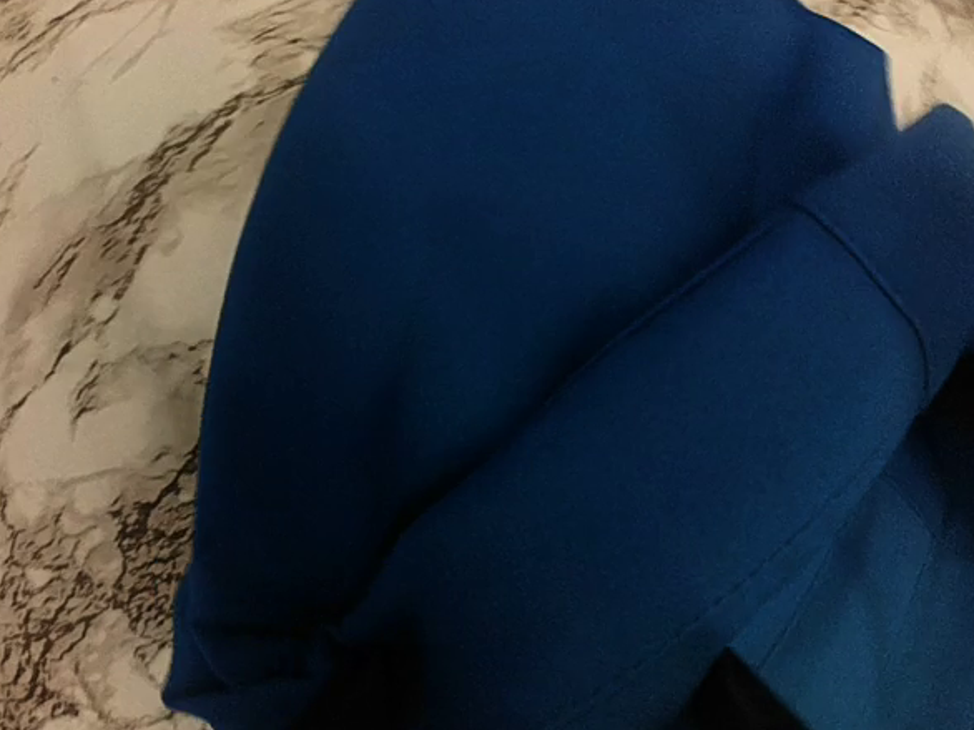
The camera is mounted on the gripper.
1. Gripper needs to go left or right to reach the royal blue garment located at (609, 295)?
Right.
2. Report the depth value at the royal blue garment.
111 mm.
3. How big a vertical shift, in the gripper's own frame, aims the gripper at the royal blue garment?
Up by 58 mm.
